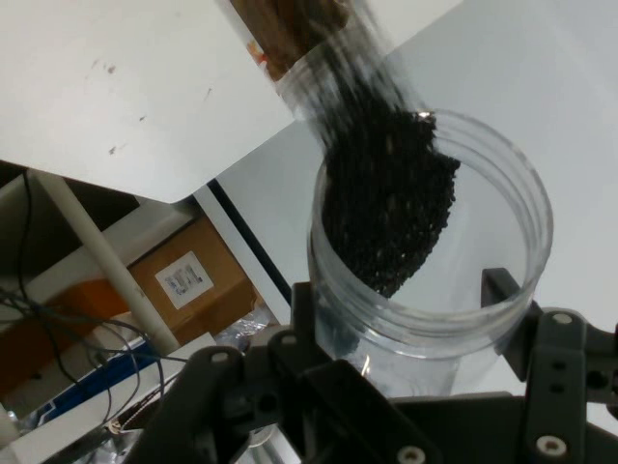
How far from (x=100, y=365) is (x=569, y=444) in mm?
1242

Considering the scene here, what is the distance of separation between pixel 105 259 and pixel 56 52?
839mm

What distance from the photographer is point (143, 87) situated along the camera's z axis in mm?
465

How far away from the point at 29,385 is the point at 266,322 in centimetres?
52.5

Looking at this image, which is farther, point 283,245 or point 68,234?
point 68,234

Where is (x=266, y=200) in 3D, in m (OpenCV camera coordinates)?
(-0.084, -0.061, 1.146)

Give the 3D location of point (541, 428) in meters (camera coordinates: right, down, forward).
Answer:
(0.039, 0.033, 0.098)

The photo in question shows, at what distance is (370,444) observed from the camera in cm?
9.4

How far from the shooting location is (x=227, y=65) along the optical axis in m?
0.52

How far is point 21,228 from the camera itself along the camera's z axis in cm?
127.7

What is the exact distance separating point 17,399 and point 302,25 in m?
1.17

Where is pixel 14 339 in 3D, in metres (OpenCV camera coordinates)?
(-0.607, 0.224, 1.216)

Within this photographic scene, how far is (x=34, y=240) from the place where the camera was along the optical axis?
1283 millimetres

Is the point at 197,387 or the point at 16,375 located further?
the point at 16,375

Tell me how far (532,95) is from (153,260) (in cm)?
88.3

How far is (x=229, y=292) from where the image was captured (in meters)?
1.33

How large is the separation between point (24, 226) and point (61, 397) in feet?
1.22

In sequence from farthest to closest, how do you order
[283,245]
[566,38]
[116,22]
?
[283,245], [566,38], [116,22]

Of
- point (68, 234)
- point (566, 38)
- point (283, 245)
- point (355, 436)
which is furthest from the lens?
point (68, 234)

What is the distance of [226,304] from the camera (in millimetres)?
1332

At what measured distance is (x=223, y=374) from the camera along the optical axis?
5.07 inches

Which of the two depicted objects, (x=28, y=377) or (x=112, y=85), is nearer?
(x=112, y=85)

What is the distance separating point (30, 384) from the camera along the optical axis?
47.74 inches
